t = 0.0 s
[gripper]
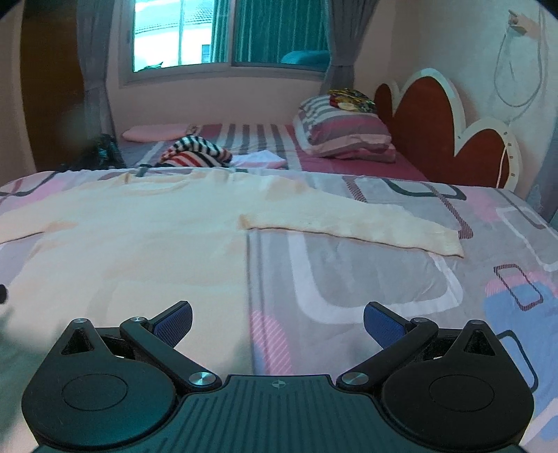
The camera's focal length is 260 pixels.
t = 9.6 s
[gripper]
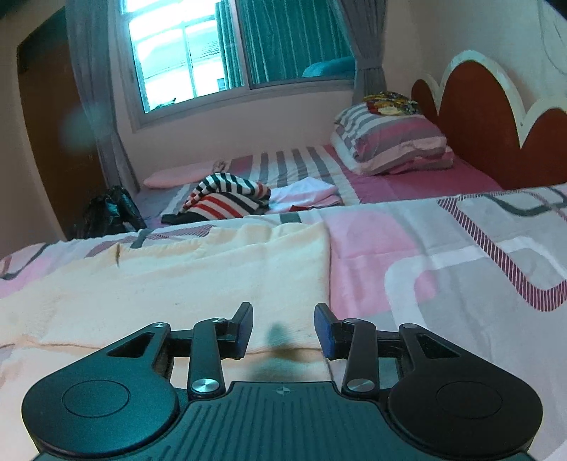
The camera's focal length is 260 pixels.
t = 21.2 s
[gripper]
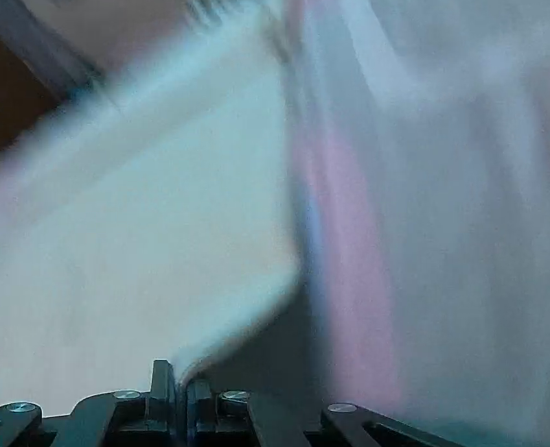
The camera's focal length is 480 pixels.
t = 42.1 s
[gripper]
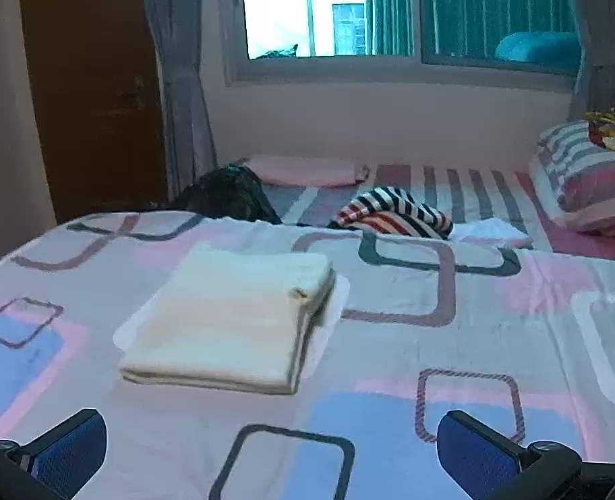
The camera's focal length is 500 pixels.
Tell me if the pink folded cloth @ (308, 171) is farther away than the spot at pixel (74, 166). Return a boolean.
false
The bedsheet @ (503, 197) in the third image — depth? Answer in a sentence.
Seen from the camera, the bedsheet @ (503, 197) in the third image lies at a depth of 198mm.
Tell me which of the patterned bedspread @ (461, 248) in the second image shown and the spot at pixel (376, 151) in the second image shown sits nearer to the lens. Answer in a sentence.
Between the patterned bedspread @ (461, 248) in the second image shown and the spot at pixel (376, 151) in the second image shown, the one more in the foreground is the patterned bedspread @ (461, 248) in the second image shown.
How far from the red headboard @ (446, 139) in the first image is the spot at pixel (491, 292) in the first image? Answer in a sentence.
The distance of the spot at pixel (491, 292) in the first image from the red headboard @ (446, 139) in the first image is about 1083mm.
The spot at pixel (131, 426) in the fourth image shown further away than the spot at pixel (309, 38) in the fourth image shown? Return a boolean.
false
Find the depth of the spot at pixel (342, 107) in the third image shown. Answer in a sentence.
The camera sees the spot at pixel (342, 107) in the third image shown at a depth of 309mm.
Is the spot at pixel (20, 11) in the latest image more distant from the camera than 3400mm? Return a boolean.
false
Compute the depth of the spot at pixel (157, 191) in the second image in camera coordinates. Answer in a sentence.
From where the picture was taken, the spot at pixel (157, 191) in the second image is about 1475mm away.
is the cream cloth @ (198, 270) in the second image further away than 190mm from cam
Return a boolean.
true
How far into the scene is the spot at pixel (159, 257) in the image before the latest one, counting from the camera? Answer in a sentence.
The camera is separated from the spot at pixel (159, 257) in the image before the latest one by 315mm.
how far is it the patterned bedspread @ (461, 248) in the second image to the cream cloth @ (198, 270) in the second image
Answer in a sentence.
distance from the patterned bedspread @ (461, 248) in the second image to the cream cloth @ (198, 270) in the second image is roughly 286mm
